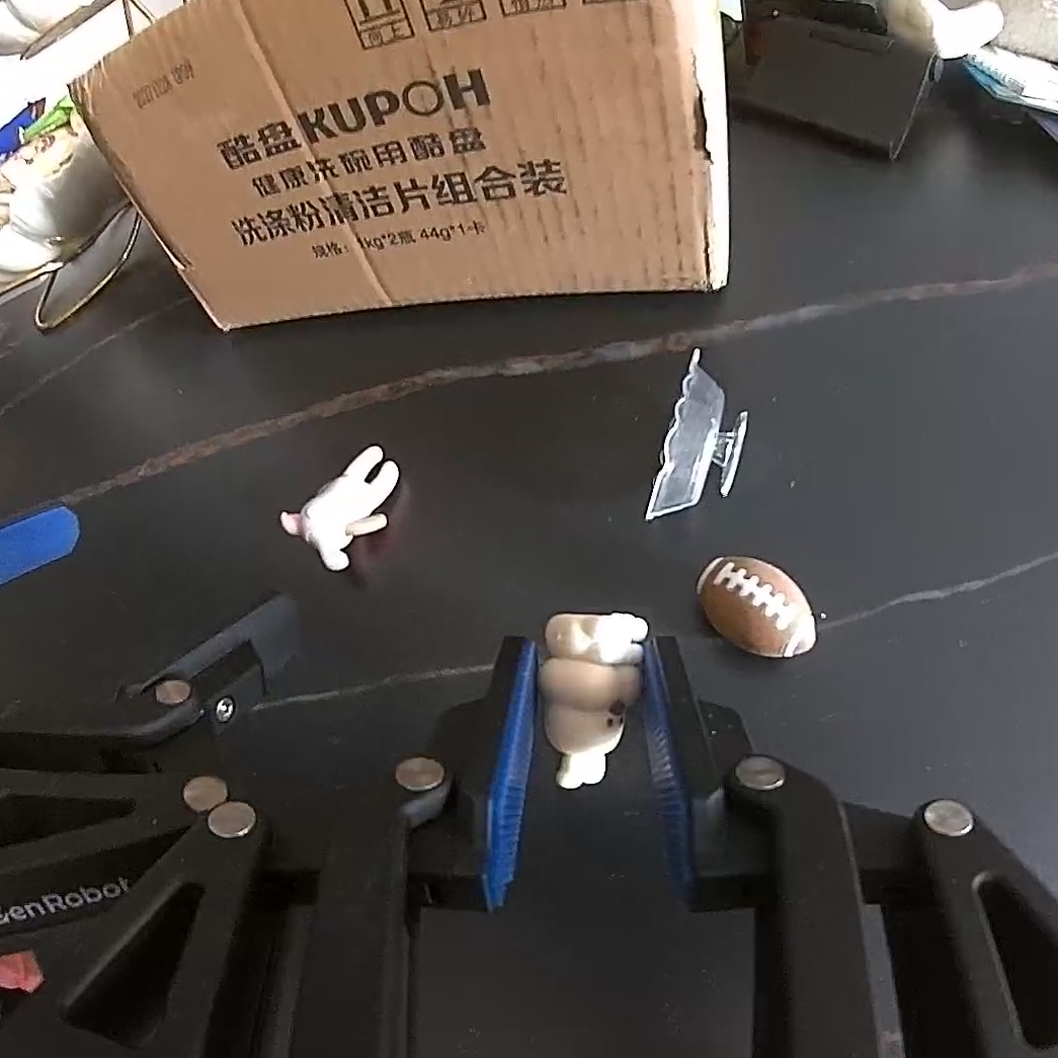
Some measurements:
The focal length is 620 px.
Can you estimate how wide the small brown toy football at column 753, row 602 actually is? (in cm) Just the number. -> 2.0
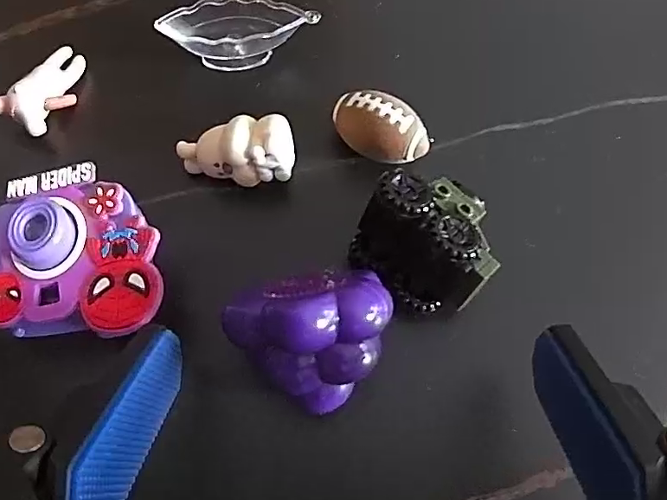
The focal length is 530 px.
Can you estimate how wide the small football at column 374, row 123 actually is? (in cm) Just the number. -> 2.0
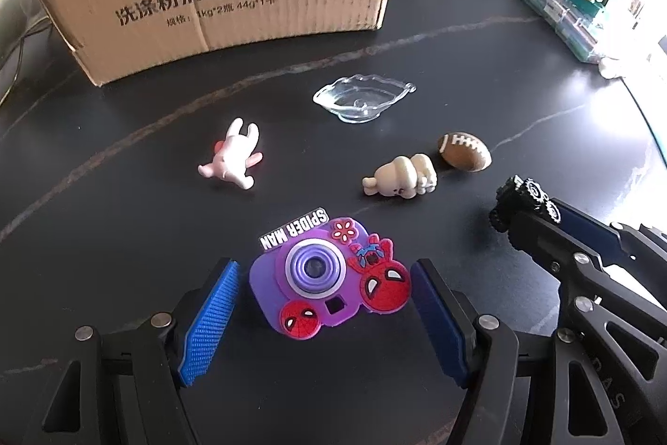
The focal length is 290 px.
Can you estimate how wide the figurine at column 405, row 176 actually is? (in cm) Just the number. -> 2.0
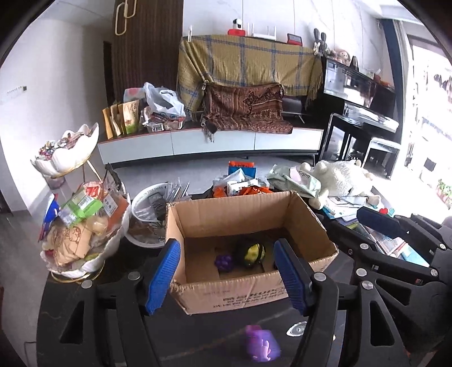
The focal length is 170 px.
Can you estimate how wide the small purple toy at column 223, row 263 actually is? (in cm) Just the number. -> 3.8
